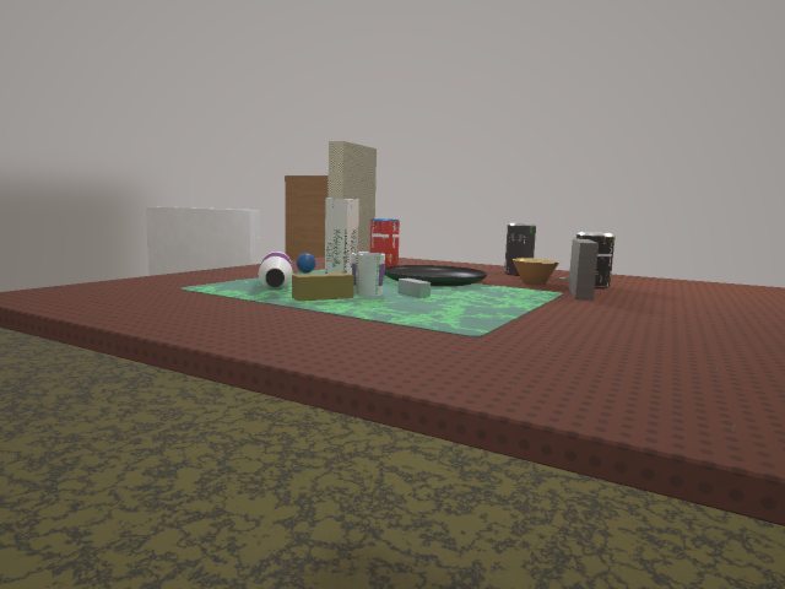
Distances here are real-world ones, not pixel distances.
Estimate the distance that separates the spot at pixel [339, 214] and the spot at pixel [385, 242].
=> 12cm
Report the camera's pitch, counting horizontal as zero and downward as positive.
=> 9 deg
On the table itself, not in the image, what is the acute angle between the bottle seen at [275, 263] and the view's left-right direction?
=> 78 deg
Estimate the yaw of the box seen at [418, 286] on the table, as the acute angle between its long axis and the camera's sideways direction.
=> 52 deg
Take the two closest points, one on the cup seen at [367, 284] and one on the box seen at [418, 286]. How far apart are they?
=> 3cm
